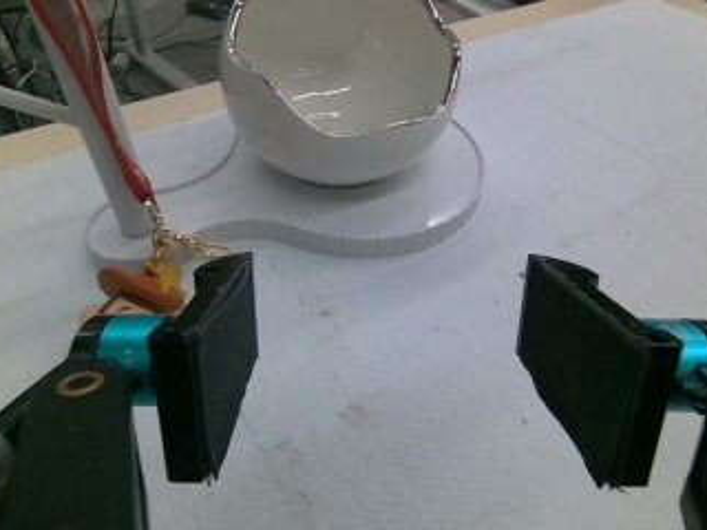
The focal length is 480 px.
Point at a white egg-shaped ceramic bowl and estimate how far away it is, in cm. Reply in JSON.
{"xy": [341, 67], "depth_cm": 32.0}
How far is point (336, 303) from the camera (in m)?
0.25
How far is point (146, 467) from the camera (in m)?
0.19
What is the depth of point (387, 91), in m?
0.31
